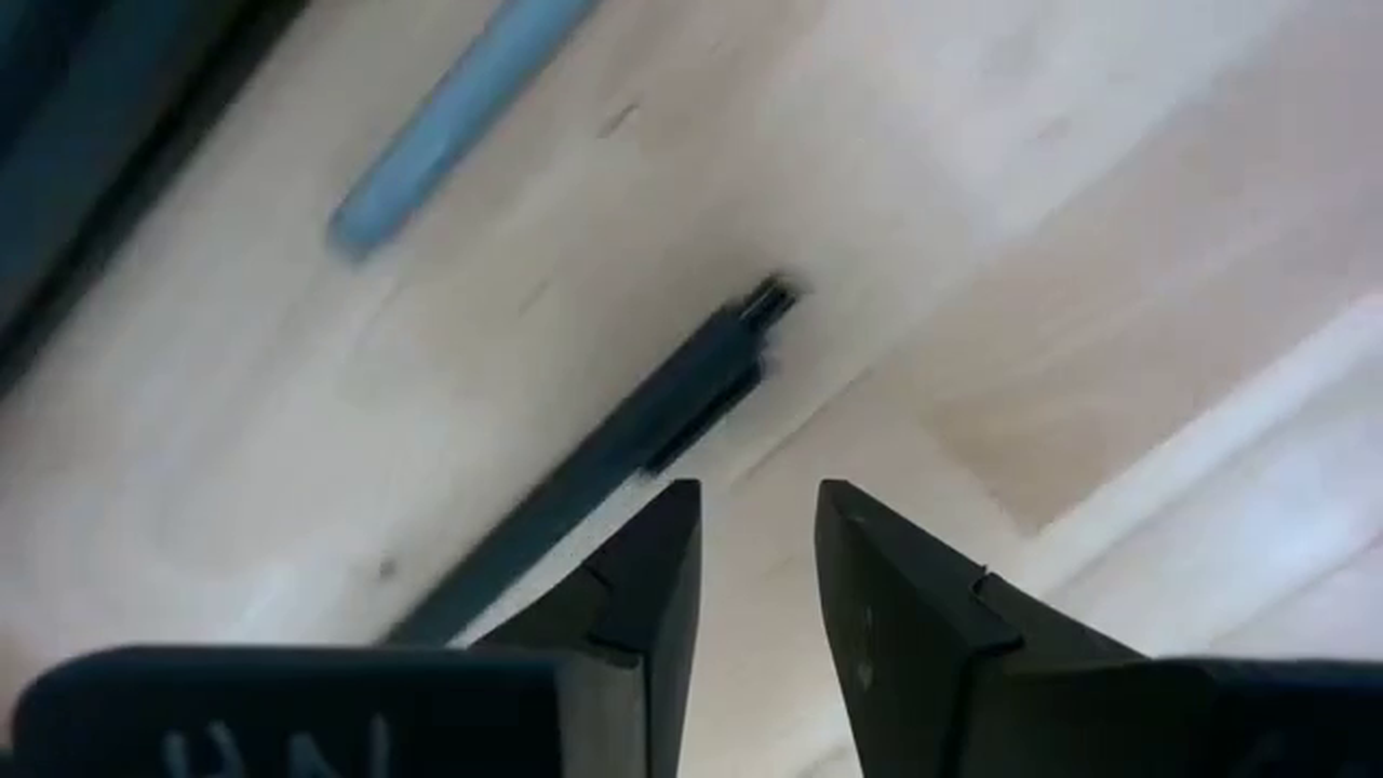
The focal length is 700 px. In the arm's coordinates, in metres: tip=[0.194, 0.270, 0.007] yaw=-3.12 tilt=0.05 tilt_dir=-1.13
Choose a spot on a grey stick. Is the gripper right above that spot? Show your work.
Grey stick: at (457, 124)
Where the gripper would land: (756, 476)
Gap right in the image ≈ -0.045 m
Gap up in the image ≈ 0.059 m
Image right, in the arm's axes = (cos(yaw), sin(yaw)) = (cos(-3.12), sin(-3.12)) = (-1.000, -0.022)
Image up, in the arm's axes = (-sin(yaw), cos(yaw)) = (0.022, -1.000)
Move = gap right · image right + gap up · image up = -0.045 · (-1.000, -0.022) + 0.059 · (0.022, -1.000) = (0.046, -0.058) m
New position = tip + move = (0.194, 0.270) + (0.046, -0.058) = (0.240, 0.212) m
Length of the move = √(0.046² + (-0.058)²) = 0.074 m
Lined up (within 0.02 m)? 0.074 ≥ 0.02, so no
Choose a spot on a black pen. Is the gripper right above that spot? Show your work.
Black pen: at (640, 439)
Where the gripper would land: (756, 476)
Gap right in the image ≈ -0.020 m
Gap up in the image ≈ 0.007 m
Image right, in the arm's axes = (cos(yaw), sin(yaw)) = (cos(-3.12), sin(-3.12)) = (-1.000, -0.022)
Image up, in the arm's axes = (-sin(yaw), cos(yaw)) = (0.022, -1.000)
Move = gap right · image right + gap up · image up = -0.020 · (-1.000, -0.022) + 0.007 · (0.022, -1.000) = (0.020, -0.007) m
New position = tip + move = (0.194, 0.270) + (0.020, -0.007) = (0.214, 0.263) m
Length of the move = √(0.020² + (-0.007)²) = 0.021 m
Lined up (within 0.02 m)? 0.021 ≥ 0.02, so no
